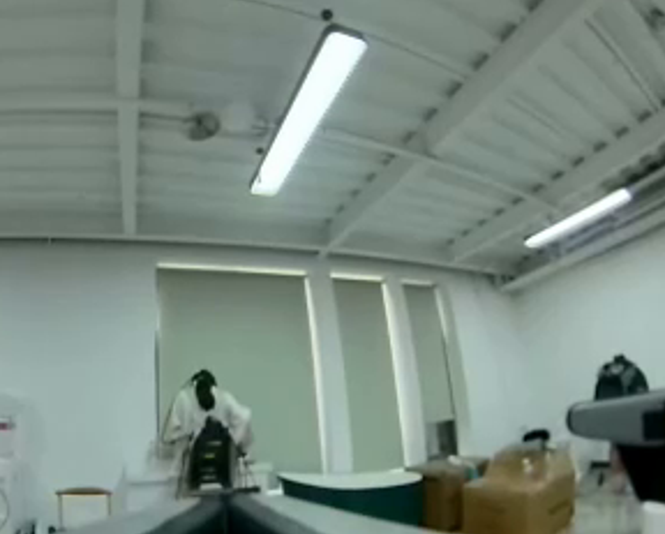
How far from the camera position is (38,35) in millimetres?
1123

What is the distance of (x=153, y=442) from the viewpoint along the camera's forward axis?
7.046 feet

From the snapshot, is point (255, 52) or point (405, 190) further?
point (405, 190)

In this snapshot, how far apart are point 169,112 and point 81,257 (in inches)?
64.11

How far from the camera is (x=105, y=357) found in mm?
2217

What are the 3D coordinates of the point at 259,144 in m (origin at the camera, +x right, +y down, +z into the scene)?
(-0.449, -0.828, 2.294)

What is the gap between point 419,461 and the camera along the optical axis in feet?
10.959

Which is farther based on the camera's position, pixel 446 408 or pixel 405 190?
pixel 446 408

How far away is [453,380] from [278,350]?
2238 millimetres

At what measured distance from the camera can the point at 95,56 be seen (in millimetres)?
1362

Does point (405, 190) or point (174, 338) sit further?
point (405, 190)

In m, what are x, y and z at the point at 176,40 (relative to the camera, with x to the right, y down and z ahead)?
(-0.661, -1.129, 1.462)

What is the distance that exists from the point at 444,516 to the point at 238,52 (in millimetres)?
3426

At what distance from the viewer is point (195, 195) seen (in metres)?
2.602

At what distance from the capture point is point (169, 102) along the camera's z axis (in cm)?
162.0

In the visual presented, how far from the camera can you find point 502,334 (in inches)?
185.49

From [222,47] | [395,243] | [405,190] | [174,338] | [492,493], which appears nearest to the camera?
[222,47]

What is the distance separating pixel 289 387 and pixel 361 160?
1978mm

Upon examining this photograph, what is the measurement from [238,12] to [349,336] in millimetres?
2894

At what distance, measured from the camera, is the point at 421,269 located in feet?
14.498

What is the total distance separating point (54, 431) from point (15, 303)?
1090 mm

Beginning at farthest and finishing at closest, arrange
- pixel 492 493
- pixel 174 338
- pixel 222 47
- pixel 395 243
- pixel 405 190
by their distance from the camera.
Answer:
pixel 395 243, pixel 405 190, pixel 174 338, pixel 492 493, pixel 222 47

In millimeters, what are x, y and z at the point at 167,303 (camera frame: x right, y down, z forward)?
(-1388, 294, 2731)
